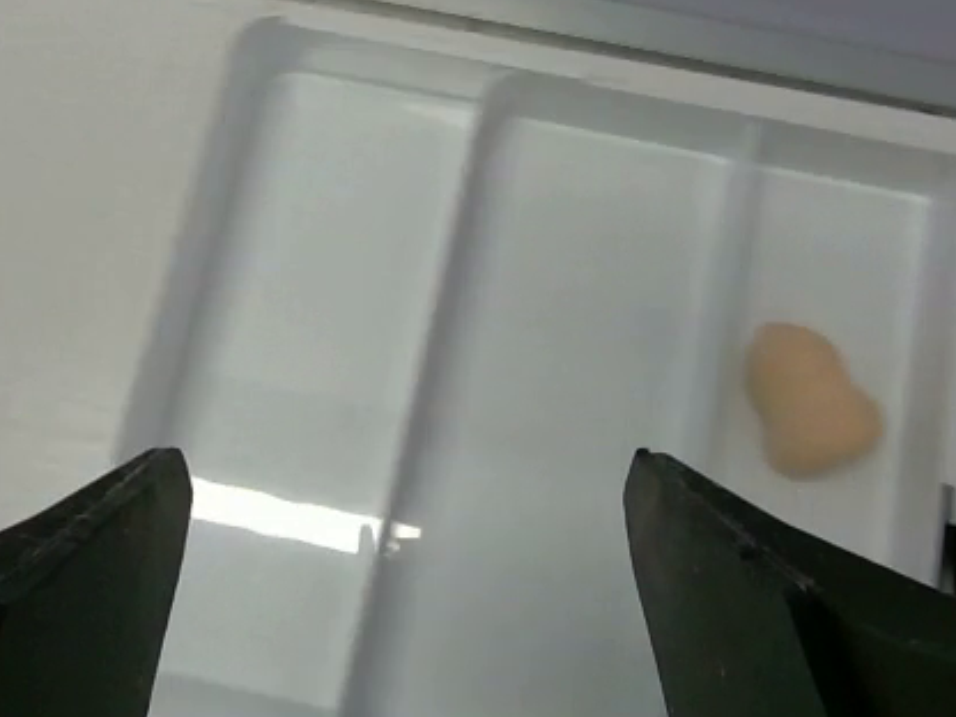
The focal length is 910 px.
L/R offset to the sponge @ (812, 401) from the tips? Roughly is fine. It's 14 cm to the right.
what's the forward distance to the white tray @ (251, 49) from the fingertips along the tool axis
Roughly is fine. Close to 24 cm.
Compute the lateral displacement of the white tray @ (251, 49) from the center of the fingertips. Roughly is fine. 6 cm to the left, roughly.
